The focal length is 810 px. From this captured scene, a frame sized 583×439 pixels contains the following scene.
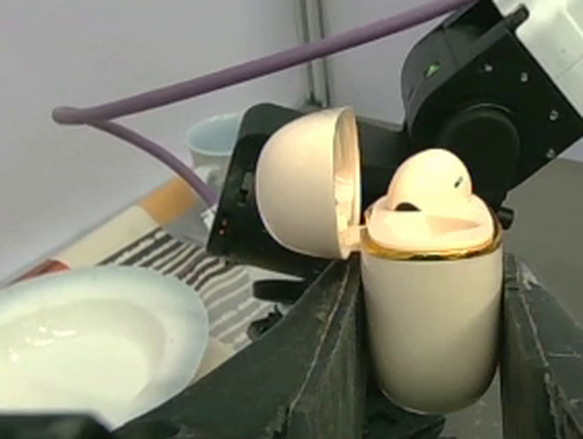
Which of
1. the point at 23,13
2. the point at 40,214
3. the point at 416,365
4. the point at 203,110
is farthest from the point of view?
the point at 203,110

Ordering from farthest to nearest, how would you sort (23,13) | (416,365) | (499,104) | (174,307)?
(23,13)
(174,307)
(499,104)
(416,365)

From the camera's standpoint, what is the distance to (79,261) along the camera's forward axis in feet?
2.384

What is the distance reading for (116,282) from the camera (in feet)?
2.149

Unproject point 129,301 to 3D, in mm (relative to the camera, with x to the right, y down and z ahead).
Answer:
(-119, 61, 640)

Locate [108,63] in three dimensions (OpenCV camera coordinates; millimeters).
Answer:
(-174, -152, 813)

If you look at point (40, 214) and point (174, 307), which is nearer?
point (174, 307)

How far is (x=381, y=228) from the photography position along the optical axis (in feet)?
0.403

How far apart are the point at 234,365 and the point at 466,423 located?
1.512ft

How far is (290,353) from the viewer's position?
0.101 meters

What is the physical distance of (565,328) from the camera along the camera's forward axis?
10.5 centimetres

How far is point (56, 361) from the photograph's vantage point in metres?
0.611

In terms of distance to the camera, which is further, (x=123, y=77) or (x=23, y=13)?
(x=123, y=77)

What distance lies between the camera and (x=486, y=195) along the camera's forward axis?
0.317 metres

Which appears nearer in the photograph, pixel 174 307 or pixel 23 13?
pixel 174 307

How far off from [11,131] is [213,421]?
2.352 ft

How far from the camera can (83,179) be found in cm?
82.5

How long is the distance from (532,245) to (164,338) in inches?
12.62

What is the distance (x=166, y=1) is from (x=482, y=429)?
548 mm

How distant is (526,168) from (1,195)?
0.557m

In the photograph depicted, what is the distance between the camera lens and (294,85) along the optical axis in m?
1.045

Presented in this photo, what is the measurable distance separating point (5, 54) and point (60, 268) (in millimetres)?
188

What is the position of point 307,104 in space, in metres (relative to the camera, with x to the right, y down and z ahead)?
(0.022, -0.151, 1.071)
